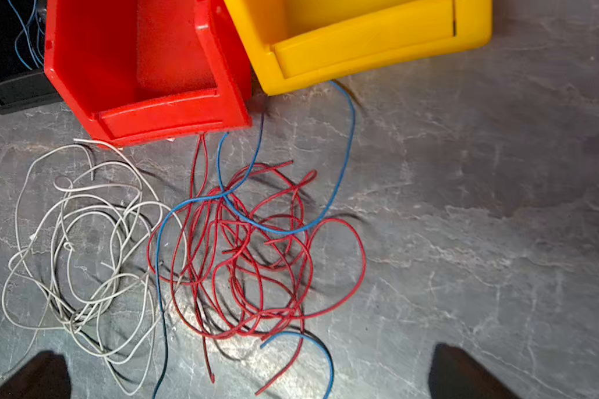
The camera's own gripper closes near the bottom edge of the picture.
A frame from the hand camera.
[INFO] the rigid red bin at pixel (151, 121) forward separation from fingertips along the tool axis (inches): 7.0
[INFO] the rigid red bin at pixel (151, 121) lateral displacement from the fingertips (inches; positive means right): -2.5
